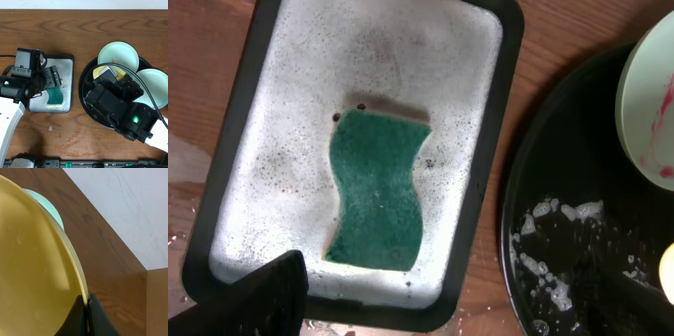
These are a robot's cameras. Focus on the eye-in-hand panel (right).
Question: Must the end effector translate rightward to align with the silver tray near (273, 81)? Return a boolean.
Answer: false

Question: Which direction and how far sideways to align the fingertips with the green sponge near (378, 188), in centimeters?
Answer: 4.5 cm left

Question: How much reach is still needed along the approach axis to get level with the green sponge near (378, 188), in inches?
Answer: about 5.4 in

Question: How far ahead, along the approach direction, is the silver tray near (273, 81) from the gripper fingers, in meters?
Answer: about 0.169 m

